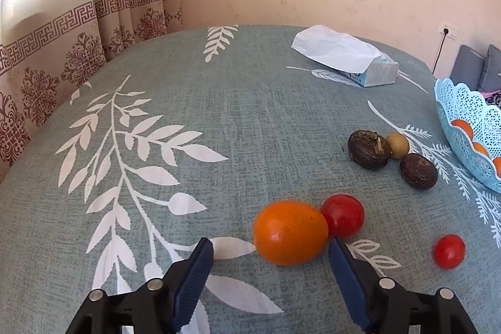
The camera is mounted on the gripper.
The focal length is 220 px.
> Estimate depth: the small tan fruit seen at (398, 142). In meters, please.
I'd say 0.174m.
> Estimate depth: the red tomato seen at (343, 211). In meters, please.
I'd say 0.126m.
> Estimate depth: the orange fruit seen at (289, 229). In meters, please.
I'd say 0.108m.
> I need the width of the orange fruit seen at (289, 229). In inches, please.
I'd say 1.6in.
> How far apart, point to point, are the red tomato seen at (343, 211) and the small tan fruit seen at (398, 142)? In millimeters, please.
103mm
